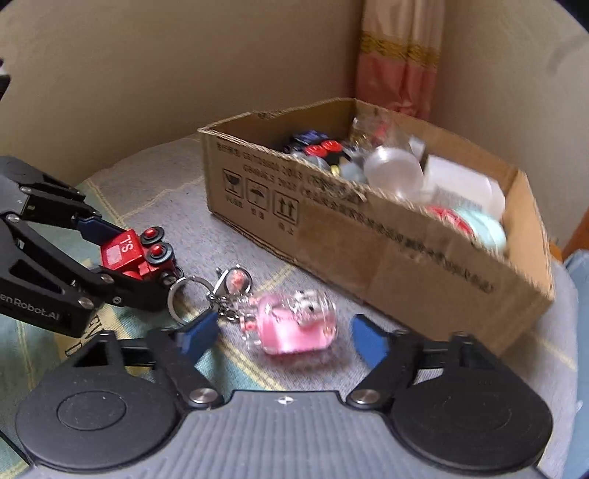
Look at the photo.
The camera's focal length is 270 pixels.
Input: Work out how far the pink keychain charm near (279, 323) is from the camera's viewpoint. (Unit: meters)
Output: Looks like 0.123m.
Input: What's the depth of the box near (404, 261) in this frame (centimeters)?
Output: 13.2cm or so.
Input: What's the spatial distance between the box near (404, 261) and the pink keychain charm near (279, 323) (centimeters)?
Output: Best guess: 7.0cm.
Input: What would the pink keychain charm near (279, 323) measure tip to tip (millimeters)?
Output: Somewhere around 49mm.
